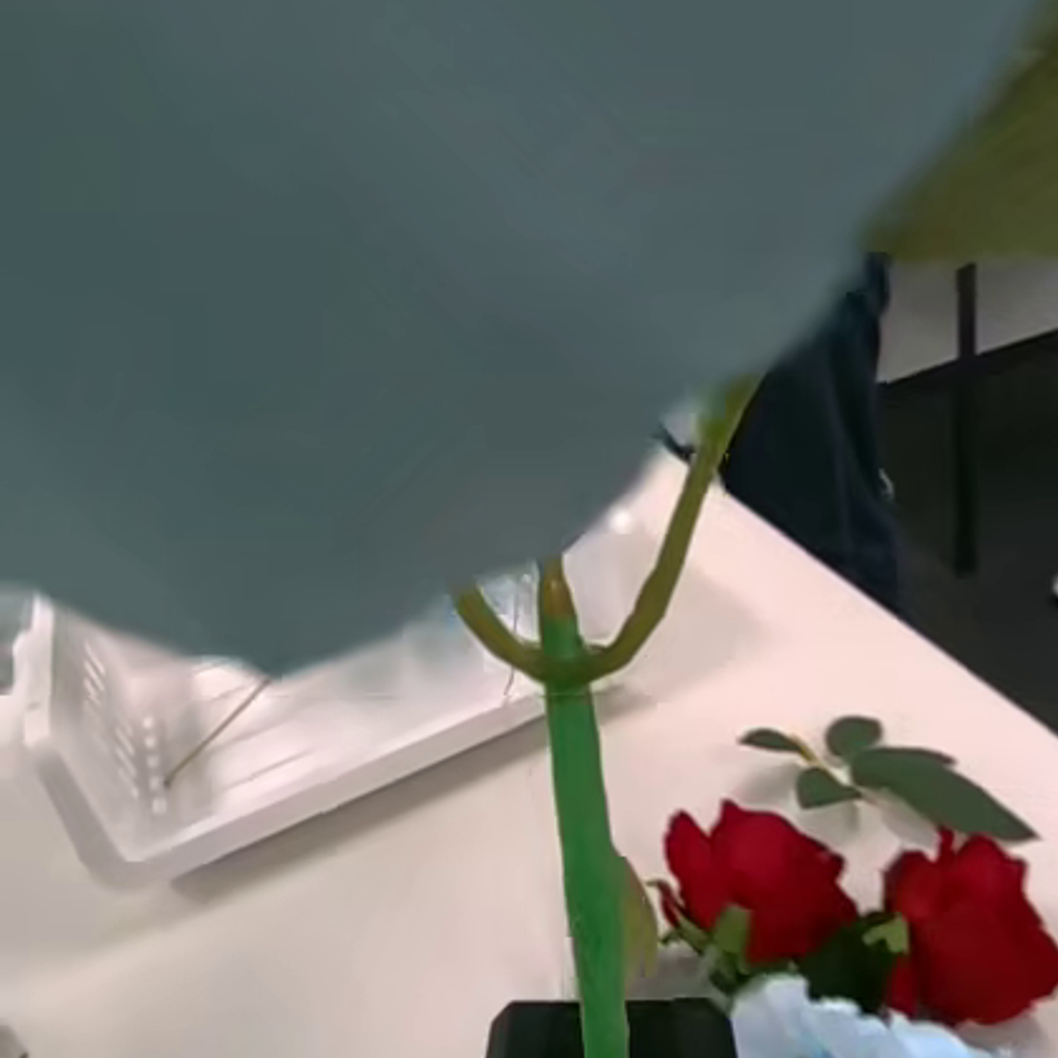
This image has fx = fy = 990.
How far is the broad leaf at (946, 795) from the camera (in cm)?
51.3
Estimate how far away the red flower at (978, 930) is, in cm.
39.2
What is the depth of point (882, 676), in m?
0.635
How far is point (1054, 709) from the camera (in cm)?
159.3
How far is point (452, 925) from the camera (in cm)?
51.9
